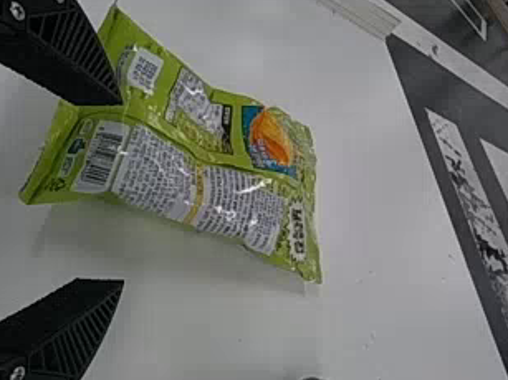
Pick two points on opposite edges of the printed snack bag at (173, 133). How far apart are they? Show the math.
Actual span ≈ 21.6 cm
Edges: (60, 102), (314, 172)
Apparent span = sqrt((314 - 60)^2 + (172 - 102)^2) = 263 px
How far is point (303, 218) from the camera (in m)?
0.309
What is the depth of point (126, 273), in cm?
24.4
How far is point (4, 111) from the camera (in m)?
0.250
